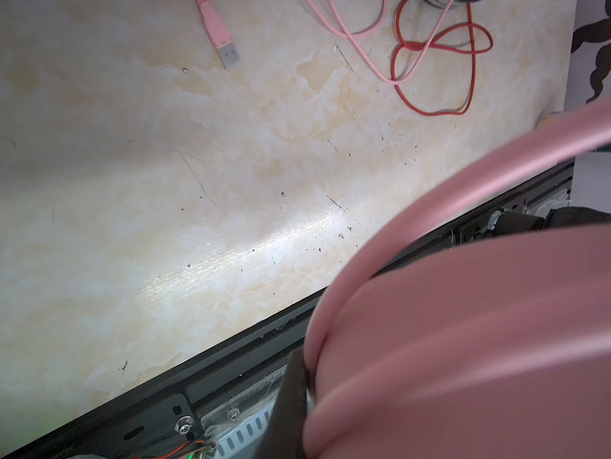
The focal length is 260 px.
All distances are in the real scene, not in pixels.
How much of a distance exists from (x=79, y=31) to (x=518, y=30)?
1.782 feet

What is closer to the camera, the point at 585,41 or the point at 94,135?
the point at 94,135

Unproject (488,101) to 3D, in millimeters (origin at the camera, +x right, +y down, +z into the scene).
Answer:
(278, -181, 376)

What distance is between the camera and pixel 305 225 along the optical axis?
280 millimetres

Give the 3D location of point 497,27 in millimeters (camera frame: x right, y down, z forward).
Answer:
(274, -270, 348)

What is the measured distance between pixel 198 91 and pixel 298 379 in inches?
8.33

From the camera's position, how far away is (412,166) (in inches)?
13.16

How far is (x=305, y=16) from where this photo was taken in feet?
0.75

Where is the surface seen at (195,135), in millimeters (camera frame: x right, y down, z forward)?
(-91, -73, 212)

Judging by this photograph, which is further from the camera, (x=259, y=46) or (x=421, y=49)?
(x=421, y=49)

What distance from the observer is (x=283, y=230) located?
0.883ft

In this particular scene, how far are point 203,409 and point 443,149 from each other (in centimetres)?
41.7

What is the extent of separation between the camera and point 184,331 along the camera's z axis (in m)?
0.25

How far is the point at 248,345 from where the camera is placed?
0.29 m

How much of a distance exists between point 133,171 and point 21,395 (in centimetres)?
17.7

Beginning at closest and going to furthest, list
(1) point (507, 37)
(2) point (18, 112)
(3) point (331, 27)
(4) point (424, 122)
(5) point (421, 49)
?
(2) point (18, 112), (3) point (331, 27), (5) point (421, 49), (4) point (424, 122), (1) point (507, 37)

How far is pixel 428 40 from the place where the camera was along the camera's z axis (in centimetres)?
29.1

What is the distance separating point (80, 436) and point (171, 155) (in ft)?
0.76

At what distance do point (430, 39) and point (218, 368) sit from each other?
0.42 metres

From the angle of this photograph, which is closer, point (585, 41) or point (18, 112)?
point (18, 112)

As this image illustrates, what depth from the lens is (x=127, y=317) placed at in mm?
222

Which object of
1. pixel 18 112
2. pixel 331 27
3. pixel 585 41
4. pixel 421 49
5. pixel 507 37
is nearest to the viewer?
pixel 18 112

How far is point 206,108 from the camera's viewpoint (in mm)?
211
